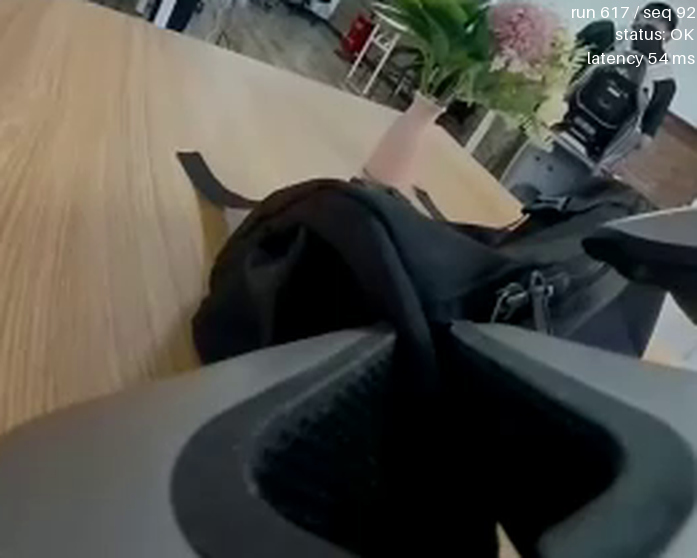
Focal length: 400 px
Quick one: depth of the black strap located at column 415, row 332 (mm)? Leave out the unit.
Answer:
113
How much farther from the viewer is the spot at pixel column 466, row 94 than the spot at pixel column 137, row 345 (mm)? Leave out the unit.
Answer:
191
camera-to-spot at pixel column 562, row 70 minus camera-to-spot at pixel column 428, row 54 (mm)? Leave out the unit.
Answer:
-56
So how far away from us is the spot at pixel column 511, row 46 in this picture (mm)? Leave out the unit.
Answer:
328
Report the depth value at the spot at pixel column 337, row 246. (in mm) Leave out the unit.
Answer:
131
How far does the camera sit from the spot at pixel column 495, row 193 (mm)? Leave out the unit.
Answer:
740
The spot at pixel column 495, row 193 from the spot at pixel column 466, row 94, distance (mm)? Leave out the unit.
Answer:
365
